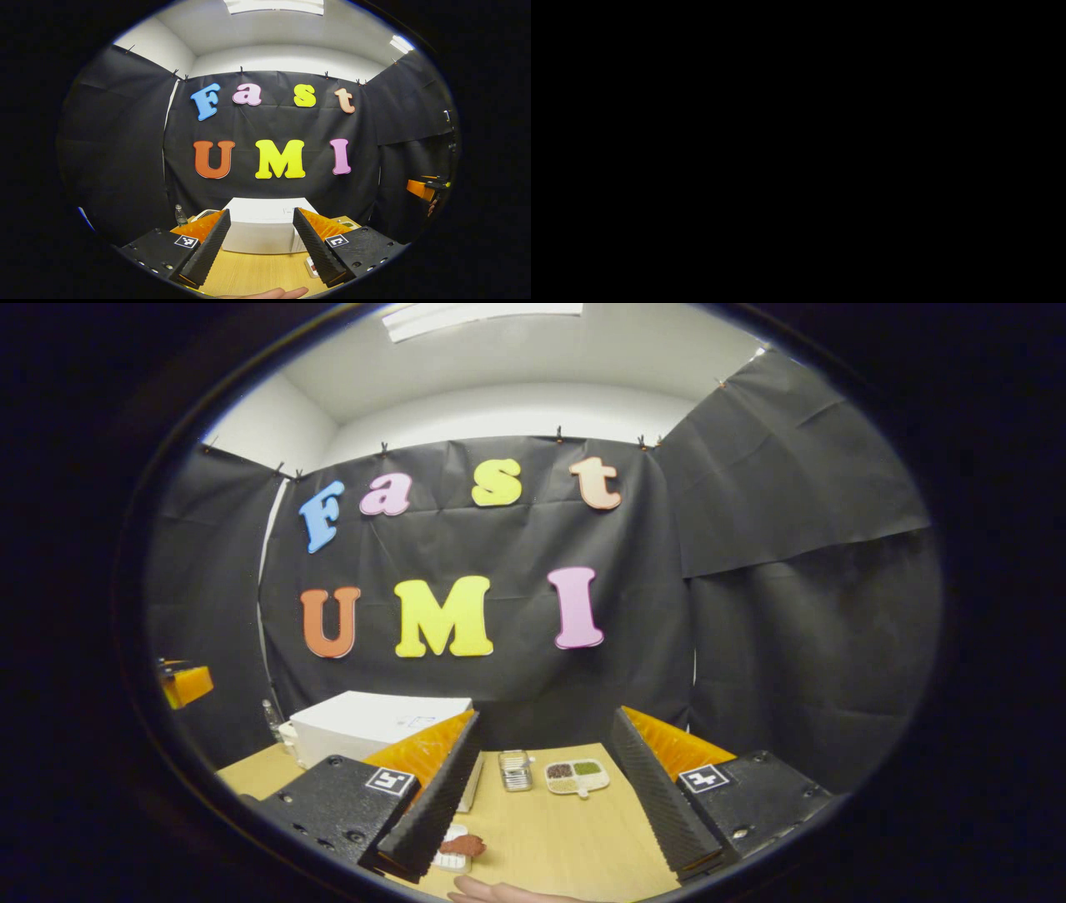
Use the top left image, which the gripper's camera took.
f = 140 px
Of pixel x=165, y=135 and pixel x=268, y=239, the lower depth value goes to pixel x=268, y=239.
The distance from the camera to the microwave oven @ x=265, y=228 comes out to 39.8 cm.
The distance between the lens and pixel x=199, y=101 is 88.6 cm.
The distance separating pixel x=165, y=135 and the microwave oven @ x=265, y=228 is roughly 93.5 cm.
